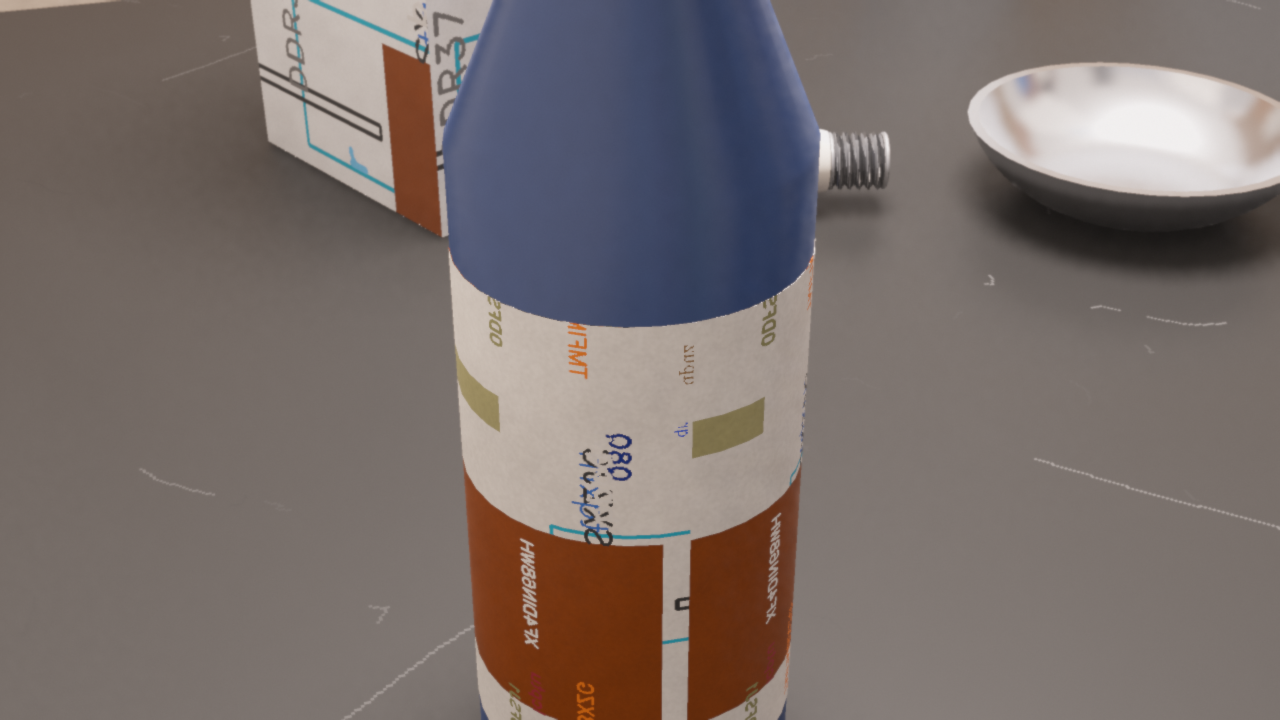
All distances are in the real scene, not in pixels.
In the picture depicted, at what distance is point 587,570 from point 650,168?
6.4 centimetres

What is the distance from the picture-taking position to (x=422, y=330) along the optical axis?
1.366 feet

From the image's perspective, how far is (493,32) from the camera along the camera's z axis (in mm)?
218

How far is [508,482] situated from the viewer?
0.787ft

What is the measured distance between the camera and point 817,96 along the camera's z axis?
1.803 feet

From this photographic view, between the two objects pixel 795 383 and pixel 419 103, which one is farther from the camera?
pixel 419 103

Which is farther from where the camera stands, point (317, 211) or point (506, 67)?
point (317, 211)

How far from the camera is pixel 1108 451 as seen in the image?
0.370 metres

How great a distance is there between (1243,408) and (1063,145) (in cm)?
14.1

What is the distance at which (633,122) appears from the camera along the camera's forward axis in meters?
0.208

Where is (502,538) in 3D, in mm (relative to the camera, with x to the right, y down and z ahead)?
(-21, 27, 247)

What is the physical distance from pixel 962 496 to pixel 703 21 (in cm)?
17.5

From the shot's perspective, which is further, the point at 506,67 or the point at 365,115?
the point at 365,115

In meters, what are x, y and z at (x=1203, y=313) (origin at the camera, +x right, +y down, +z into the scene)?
(0.145, -0.012, 0.424)

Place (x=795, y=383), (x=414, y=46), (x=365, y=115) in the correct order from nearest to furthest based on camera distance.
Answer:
(x=795, y=383), (x=414, y=46), (x=365, y=115)

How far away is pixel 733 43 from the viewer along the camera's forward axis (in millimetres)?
211

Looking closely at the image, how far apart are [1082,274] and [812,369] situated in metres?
0.091

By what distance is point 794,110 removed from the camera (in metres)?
0.221

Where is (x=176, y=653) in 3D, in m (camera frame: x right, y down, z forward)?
(-0.088, 0.056, 0.312)

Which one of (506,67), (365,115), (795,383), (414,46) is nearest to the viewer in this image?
(506,67)

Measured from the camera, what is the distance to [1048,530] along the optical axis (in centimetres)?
34.5

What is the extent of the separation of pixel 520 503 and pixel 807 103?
0.071m

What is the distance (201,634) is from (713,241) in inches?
6.09
